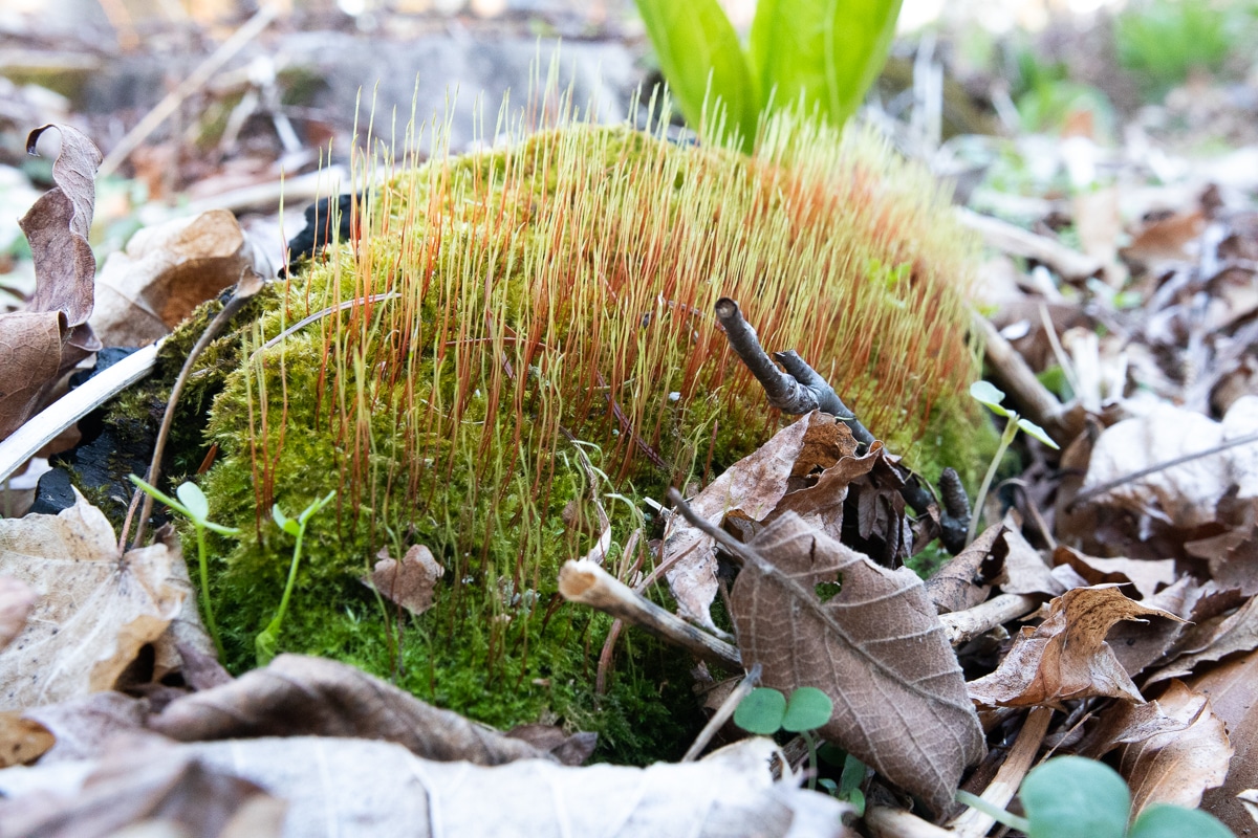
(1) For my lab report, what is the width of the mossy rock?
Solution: 188 mm
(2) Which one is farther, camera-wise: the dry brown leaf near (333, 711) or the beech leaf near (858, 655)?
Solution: the beech leaf
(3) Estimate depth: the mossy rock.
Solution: 222 mm
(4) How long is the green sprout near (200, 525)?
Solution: 33 mm
